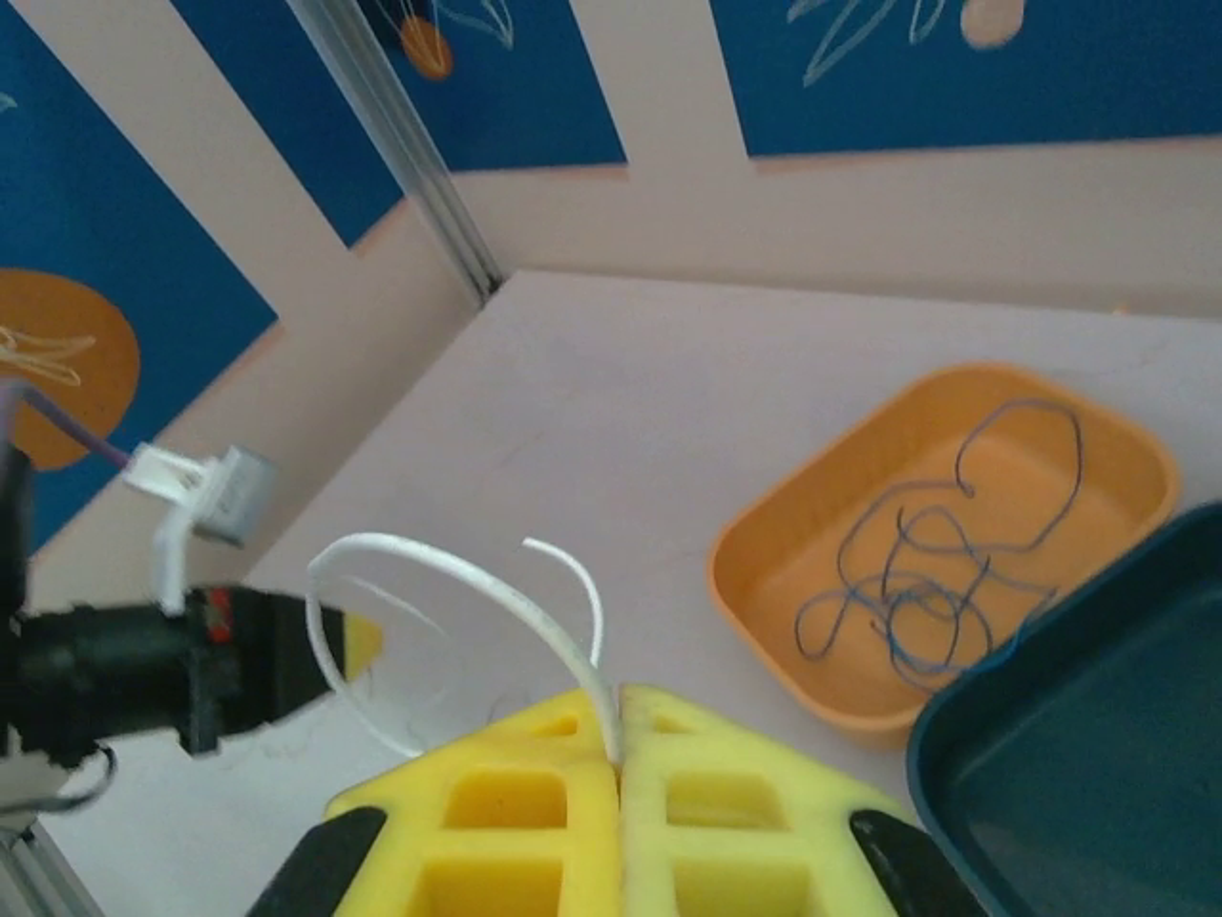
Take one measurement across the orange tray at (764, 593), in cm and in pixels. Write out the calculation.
Physical size ≈ 24.2 cm
Edges: (773, 667), (1092, 401)
Apparent size = √((1092 − 773)² + (667 − 401)²) = 415 px
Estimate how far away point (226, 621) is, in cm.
31.0
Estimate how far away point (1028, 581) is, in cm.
43.7
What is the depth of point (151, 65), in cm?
62.6
